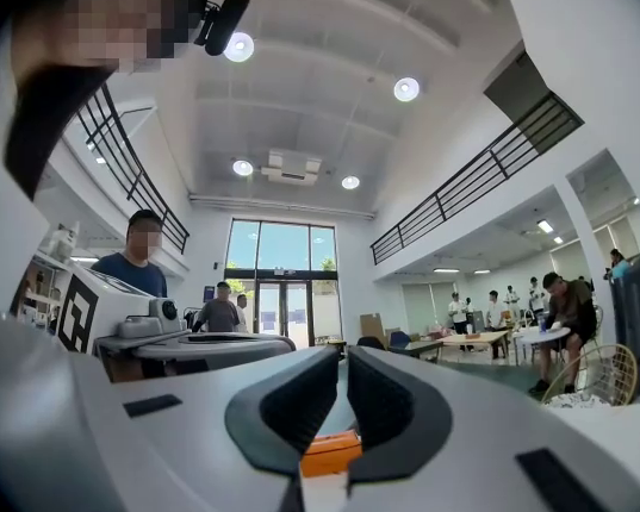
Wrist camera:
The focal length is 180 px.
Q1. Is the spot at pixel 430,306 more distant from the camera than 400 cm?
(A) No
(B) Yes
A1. (B)

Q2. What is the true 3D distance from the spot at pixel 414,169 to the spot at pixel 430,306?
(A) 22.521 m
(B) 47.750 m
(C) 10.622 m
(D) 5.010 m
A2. (D)

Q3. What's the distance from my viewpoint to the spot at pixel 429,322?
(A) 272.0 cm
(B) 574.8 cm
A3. (B)

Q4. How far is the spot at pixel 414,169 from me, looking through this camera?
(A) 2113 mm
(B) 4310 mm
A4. (B)

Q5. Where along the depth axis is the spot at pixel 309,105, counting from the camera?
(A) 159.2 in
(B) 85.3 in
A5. (A)

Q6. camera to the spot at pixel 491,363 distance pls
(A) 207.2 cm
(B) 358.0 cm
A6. (A)

